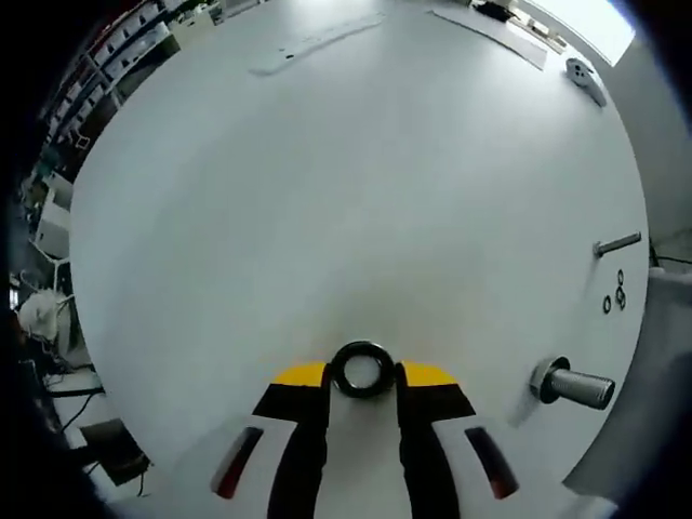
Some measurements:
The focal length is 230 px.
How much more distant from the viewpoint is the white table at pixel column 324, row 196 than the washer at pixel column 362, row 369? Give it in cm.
2.0
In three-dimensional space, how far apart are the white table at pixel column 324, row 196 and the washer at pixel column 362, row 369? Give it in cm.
10.8
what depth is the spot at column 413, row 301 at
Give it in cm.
12.7
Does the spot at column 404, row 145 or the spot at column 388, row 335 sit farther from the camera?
spot at column 404, row 145
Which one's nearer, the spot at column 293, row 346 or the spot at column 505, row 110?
spot at column 293, row 346
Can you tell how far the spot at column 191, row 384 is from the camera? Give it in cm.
11.6
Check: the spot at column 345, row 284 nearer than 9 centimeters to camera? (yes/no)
no
